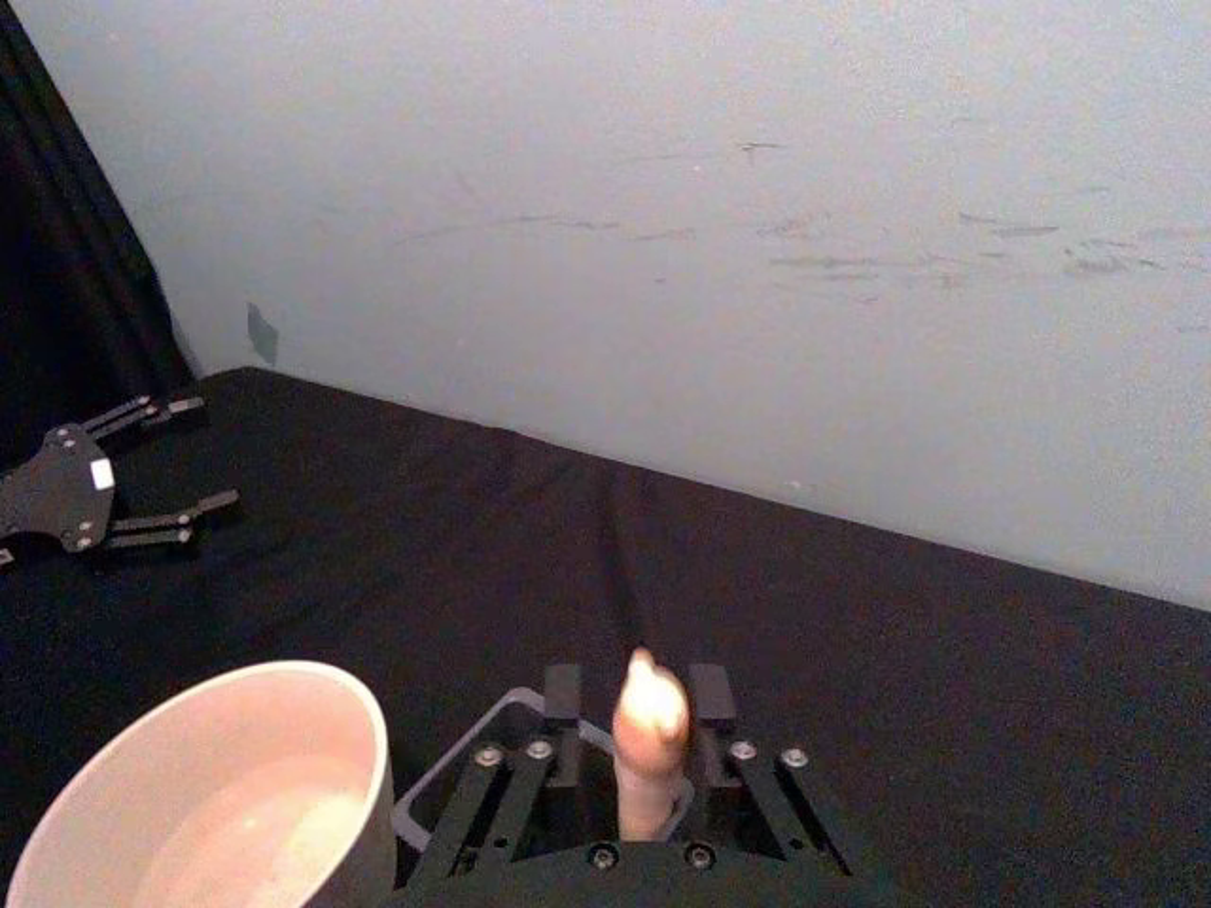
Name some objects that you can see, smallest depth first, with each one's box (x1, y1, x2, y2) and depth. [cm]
- gray plastic tray: [392, 687, 694, 851], 32.0 cm
- white bowl: [6, 662, 395, 908], 32.9 cm

